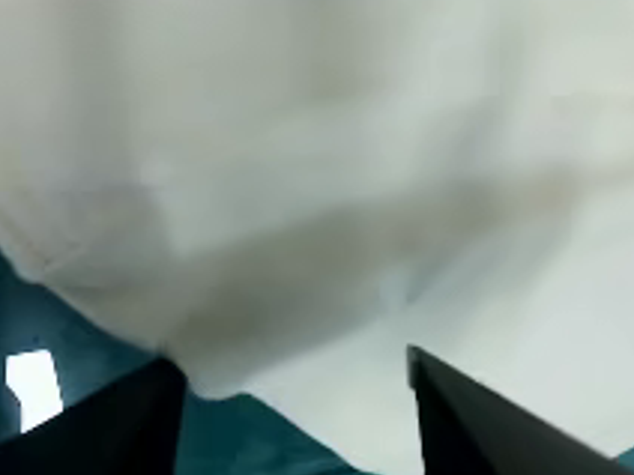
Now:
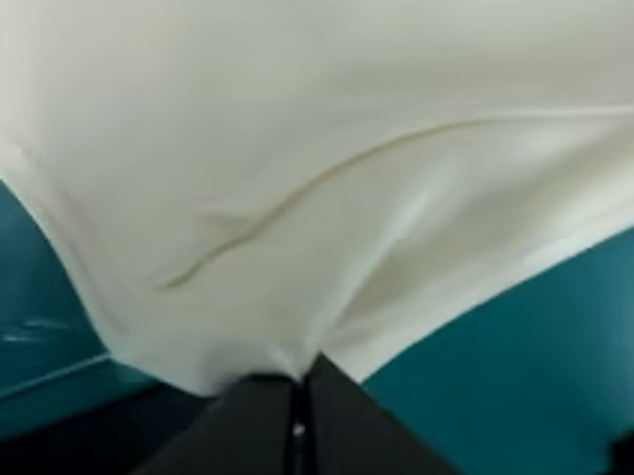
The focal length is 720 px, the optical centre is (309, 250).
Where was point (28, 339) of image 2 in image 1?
out of view
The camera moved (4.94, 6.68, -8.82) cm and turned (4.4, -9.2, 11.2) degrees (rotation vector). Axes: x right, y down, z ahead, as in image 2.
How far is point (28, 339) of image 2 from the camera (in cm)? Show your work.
Same point in image 1: out of view, so can't triangulate
Depth ≈ 25.2 cm
